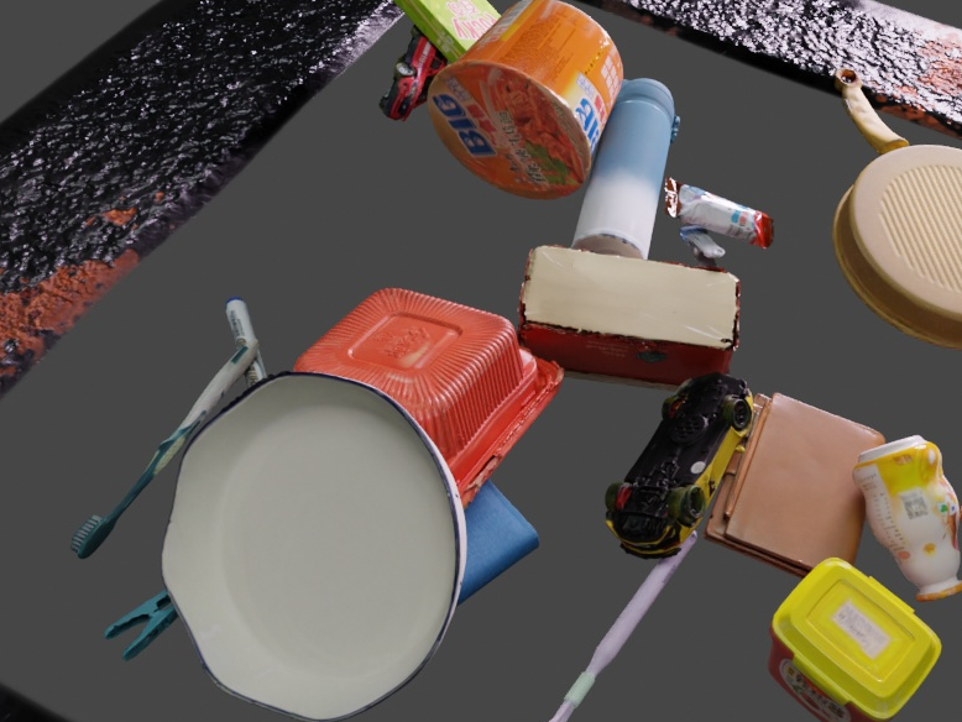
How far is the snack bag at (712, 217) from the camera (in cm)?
98.2
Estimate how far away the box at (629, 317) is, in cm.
87.8
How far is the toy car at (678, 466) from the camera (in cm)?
80.6
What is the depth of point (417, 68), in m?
1.036
